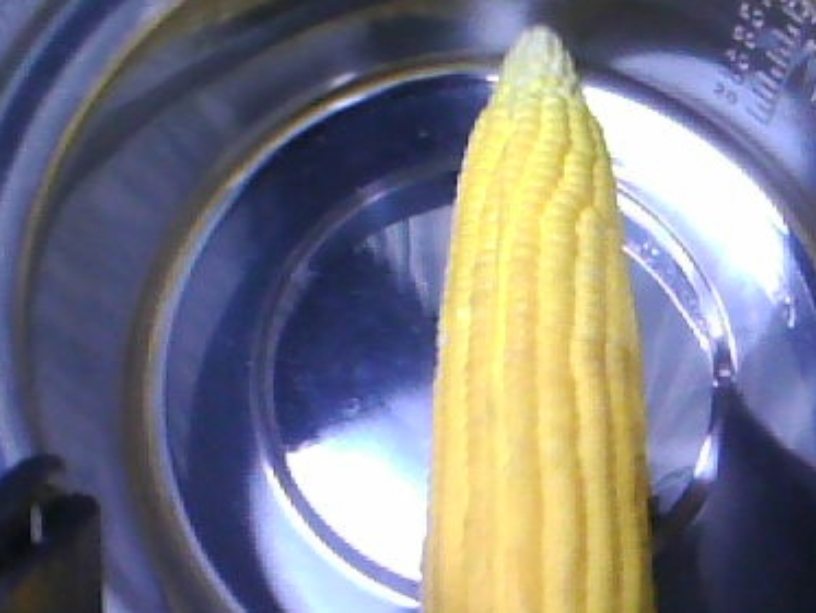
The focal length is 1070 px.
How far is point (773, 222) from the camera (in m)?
0.28
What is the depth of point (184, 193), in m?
0.29
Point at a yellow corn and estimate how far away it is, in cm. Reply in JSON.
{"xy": [539, 432], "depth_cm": 23.1}
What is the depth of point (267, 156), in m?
0.31
